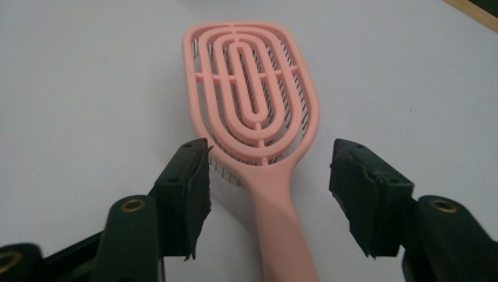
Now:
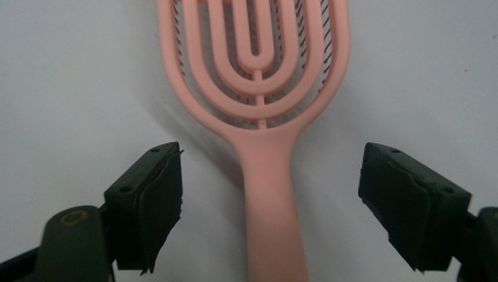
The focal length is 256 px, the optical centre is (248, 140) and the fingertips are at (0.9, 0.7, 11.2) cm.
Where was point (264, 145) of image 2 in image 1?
[268, 176]
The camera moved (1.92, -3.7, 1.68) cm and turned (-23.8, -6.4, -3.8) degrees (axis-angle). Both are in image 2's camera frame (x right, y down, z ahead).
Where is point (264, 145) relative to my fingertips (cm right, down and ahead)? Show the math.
Match in image 1: (268, 176)
Lens distortion: small
With the camera's turn undone = (268, 176) rotated by (23.8, 6.4, 3.8) degrees = (300, 70)
Disparity in y = 70 − 145 = -75 px
Pixels from centre = 70 − 140 = -70 px
Depth = (focal length × move down − pixels from centre × move ahead) / disparity = (256 × (-3.7) − (-70) × 1.68) / (-75) = (-947.2 − (-117.6)) / (-75) = -829.6 / (-75) = 11.1 cm
Right of the camera = (x − centre x) × depth / focal length = (264 − 248) × 11.1 / 256 = 0.7 cm
Down from the camera = (y − centre y) × depth / focal length = (145 − 140) × 11.1 / 256 = 0.2 cm
Offset = (right, down, depth) − fingertips = (0.7, 0.2, 11.1) − (0.9, 0.7, 11.2) = (-0.2, -0.5, -0.1) cm
Between the fingers? yes
